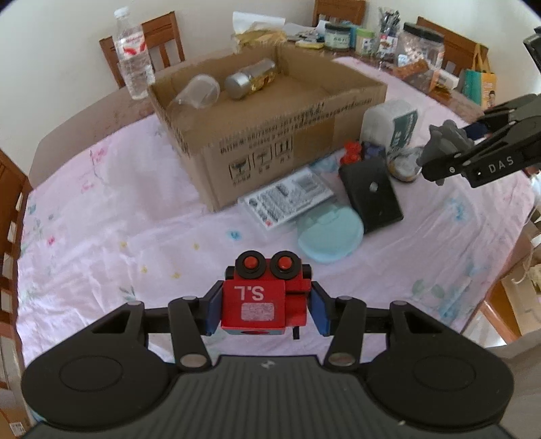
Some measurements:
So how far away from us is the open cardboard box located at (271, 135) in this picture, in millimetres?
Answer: 210 mm
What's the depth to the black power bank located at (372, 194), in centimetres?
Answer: 22.0 cm
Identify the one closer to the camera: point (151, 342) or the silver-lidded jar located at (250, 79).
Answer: point (151, 342)
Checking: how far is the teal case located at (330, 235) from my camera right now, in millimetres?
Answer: 200 mm
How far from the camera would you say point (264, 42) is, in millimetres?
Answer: 500 mm
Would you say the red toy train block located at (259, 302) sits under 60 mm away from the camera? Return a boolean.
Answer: false
